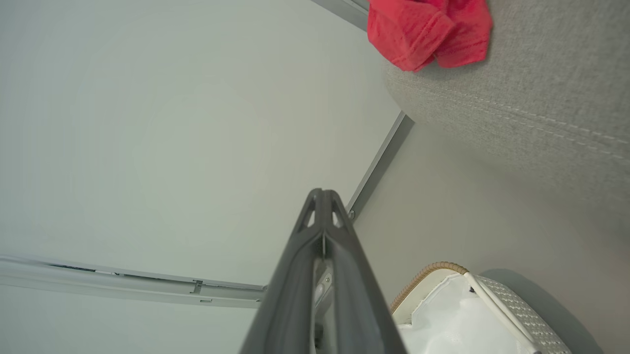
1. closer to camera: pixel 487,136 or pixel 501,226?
Pixel 487,136
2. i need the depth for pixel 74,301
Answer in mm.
674 millimeters
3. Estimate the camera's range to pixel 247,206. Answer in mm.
771 millimeters
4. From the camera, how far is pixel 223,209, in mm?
762 millimeters
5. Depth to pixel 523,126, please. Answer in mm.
173 millimeters
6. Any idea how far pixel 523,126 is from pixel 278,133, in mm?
573 millimeters
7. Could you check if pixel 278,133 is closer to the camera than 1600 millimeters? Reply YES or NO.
YES
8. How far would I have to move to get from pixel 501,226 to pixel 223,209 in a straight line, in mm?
725 millimeters
